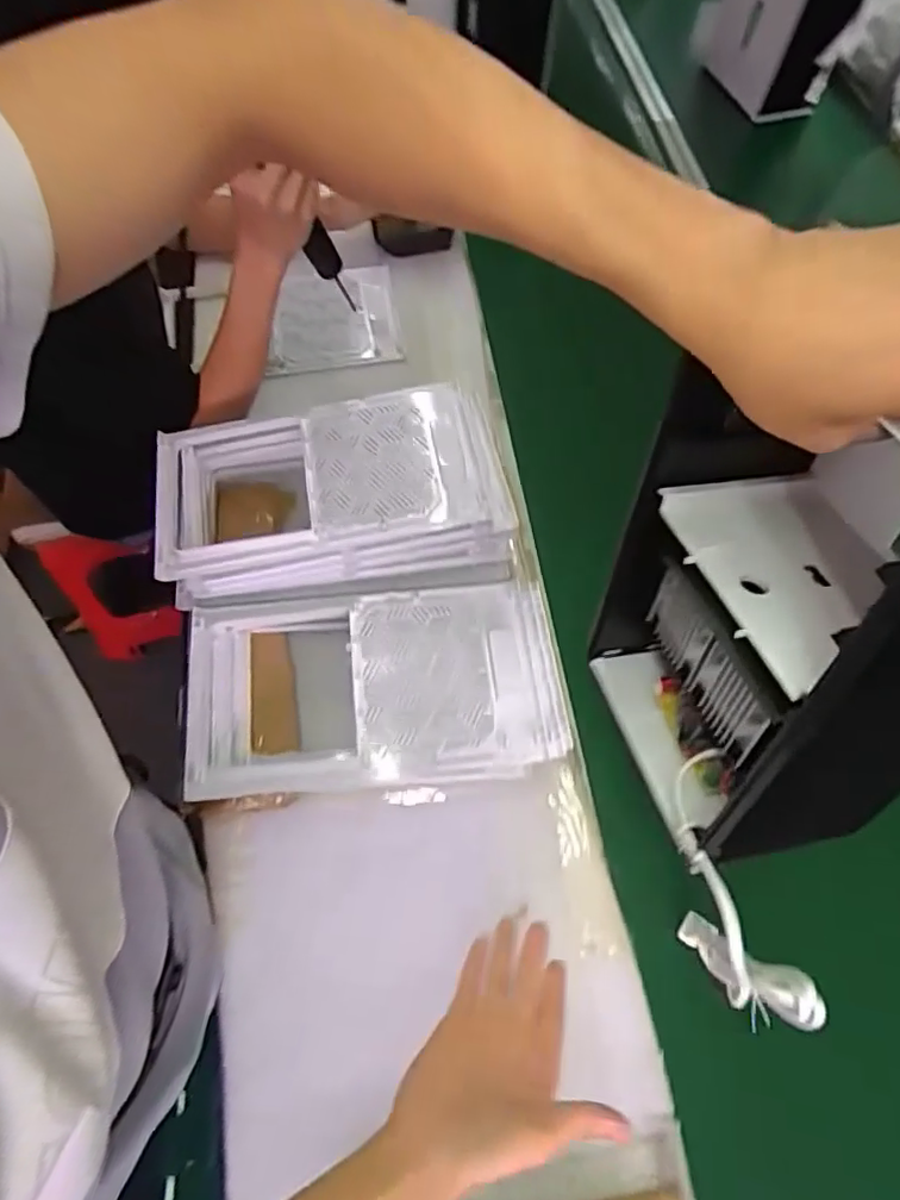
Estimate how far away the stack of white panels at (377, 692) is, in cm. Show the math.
Opposite edges: (185, 709), (561, 678)
Physical span: about 39.8 cm
Apparent span = sqrt((561 - 185)^2 + (709 - 678)^2) = 377 px
Focal length: about 680 px
Depth = focal length * physical span / apparent span = 680 * 39.8 / 377 = 71.8 cm
